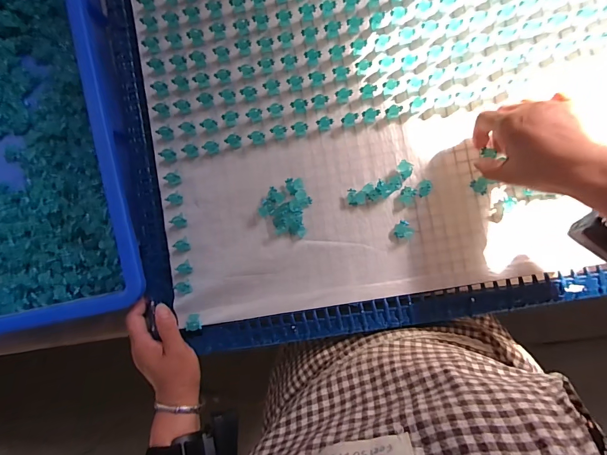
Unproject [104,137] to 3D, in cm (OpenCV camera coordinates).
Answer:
(-21.4, -9.7, 37.2)

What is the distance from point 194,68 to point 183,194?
14.6cm

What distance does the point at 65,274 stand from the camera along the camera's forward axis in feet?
1.38

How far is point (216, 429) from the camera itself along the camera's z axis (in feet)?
1.28

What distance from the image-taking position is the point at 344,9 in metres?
0.39

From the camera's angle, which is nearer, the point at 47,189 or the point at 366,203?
the point at 366,203

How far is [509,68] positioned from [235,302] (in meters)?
0.38

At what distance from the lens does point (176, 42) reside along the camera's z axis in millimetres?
392

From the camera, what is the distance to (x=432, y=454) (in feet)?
0.64

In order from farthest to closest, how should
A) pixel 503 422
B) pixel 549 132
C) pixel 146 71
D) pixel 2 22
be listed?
1. pixel 2 22
2. pixel 146 71
3. pixel 549 132
4. pixel 503 422

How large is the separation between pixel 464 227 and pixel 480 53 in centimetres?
19.1

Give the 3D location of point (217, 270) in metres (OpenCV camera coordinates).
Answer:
(-0.095, 0.047, 0.384)

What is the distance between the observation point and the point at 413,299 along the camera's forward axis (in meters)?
0.36

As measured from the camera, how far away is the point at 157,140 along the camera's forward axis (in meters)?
0.39

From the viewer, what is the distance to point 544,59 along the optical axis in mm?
362

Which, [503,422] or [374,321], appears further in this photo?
[374,321]

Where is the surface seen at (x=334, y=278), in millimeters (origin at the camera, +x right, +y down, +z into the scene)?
(33, 54, 370)

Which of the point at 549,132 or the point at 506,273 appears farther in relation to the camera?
the point at 506,273

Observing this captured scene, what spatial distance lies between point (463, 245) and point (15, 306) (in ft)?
1.76

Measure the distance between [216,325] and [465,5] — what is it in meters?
0.44

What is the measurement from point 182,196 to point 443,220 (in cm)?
28.6

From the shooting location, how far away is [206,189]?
0.39 meters

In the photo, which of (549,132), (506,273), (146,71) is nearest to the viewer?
(549,132)
